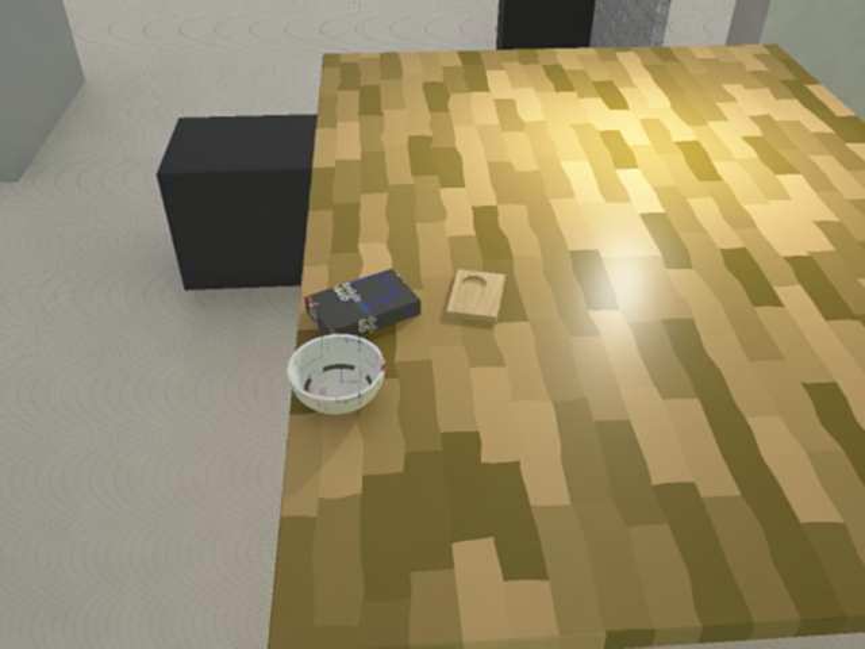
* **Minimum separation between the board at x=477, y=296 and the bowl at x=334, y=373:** 14.3cm
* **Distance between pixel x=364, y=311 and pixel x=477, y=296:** 15.8cm
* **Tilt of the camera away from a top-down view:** 50 degrees
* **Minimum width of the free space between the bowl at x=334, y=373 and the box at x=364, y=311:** 3.5cm
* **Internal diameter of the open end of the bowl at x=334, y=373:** 10.2cm
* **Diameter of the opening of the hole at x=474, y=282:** 3.3cm
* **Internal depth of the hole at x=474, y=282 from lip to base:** 0.6cm
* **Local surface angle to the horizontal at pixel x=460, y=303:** 0 degrees
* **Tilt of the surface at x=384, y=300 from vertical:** 90 degrees
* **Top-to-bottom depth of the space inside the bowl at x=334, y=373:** 4.4cm
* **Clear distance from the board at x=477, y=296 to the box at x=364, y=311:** 3.4cm
